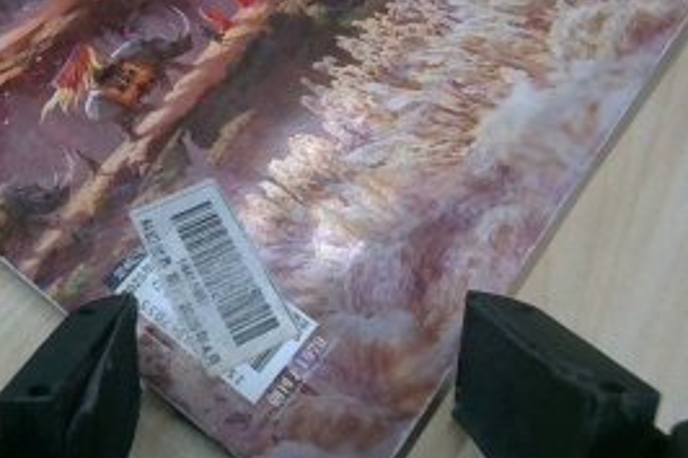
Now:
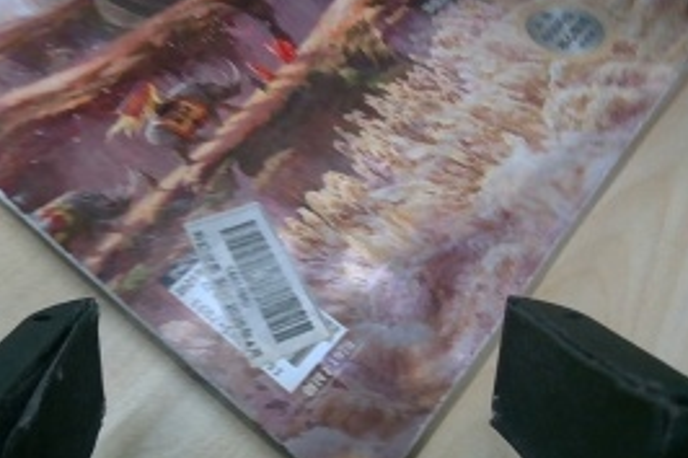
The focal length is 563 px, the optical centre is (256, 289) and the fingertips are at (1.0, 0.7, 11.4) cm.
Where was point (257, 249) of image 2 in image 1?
[213, 236]
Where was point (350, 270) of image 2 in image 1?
[321, 252]
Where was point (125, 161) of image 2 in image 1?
[62, 143]
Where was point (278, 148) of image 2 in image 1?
[236, 111]
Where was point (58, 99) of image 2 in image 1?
out of view
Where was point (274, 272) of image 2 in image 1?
[233, 262]
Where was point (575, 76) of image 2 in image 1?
out of view
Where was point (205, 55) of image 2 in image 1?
[151, 5]
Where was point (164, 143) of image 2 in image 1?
[105, 117]
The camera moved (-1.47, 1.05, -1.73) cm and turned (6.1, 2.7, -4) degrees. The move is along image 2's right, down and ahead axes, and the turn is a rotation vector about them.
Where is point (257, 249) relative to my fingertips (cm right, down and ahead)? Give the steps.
Same point in image 1: (213, 236)
Lens distortion: small
Corrected for the turn = (213, 236) rotated by (-6.1, -2.7, 4) degrees = (188, 292)
Shift in x = 188 − 257 = -69 px
Pixels from centre = 188 − 256 = -68 px
Depth = (focal length × move right − pixels from centre × move ahead) / shift = (563 × (-1.47) − (-68) × (-1.73)) / (-69) = (-827.61 − 117.64) / (-69) = -945.25 / (-69) = 13.7 cm
Right of the camera = (x − centre x) × depth / focal length = (257 − 256) × 13.7 / 563 = 0.0 cm
Down from the camera = (y − centre y) × depth / focal length = (249 − 289) × 13.7 / 563 = -1.0 cm
Offset = (right, down, depth) − fingertips = (0.0, -1.0, 13.7) − (1.0, 0.7, 11.4) = (-1.0, -1.7, 2.3) cm
Between the fingers? no
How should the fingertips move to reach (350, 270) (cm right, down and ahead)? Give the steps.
Same point in image 1: (321, 252)
Lens distortion: small
Corrected for the turn = (321, 252) rotated by (-6.1, -2.7, 4) degrees = (295, 316)
Shift in x = 295 − 350 = -55 px
Pixels from centre = 295 − 256 = 39 px
Depth = (focal length × move right − pixels from centre × move ahead) / shift = (563 × (-1.47) − 39 × (-1.73)) / (-55) = (-827.61 − (-67.47)) / (-55) = -760.14 / (-55) = 13.8 cm
Right of the camera = (x − centre x) × depth / focal length = (350 − 256) × 13.8 / 563 = 2.3 cm
Down from the camera = (y − centre y) × depth / focal length = (270 − 289) × 13.8 / 563 = -0.5 cm
Offset = (right, down, depth) − fingertips = (2.3, -0.5, 13.8) − (1.0, 0.7, 11.4) = (1.3, -1.2, 2.4) cm
Between the fingers? no
